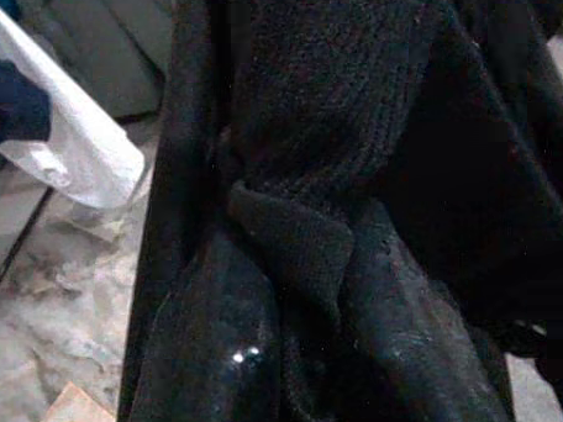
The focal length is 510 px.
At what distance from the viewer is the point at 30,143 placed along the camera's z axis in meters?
0.97

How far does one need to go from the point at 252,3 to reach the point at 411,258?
0.04 m

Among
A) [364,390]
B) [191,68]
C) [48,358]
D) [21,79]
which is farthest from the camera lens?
[48,358]

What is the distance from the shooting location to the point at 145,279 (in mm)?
83

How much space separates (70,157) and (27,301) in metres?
0.42

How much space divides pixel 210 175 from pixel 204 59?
0.79 inches

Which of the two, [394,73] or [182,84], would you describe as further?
[182,84]

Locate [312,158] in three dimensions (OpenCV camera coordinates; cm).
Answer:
(0.4, -0.7, 6.3)

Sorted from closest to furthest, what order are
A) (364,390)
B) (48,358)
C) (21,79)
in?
(364,390) → (21,79) → (48,358)

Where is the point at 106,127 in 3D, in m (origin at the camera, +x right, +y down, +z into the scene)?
(-0.357, -0.170, 0.995)

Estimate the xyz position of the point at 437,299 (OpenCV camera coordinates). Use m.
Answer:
(0.019, 0.011, 0.063)

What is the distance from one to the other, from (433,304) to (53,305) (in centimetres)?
125.5

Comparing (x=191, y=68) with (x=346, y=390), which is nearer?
(x=346, y=390)

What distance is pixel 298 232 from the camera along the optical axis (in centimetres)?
6.1

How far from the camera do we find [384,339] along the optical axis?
0.06 metres

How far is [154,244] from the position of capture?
0.08 meters

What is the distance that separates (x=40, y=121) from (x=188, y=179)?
93.8 cm

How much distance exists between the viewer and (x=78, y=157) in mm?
1028

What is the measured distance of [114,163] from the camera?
40.60 inches

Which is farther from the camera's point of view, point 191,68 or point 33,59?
point 33,59

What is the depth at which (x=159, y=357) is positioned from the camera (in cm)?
6.0

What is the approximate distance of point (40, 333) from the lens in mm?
1129
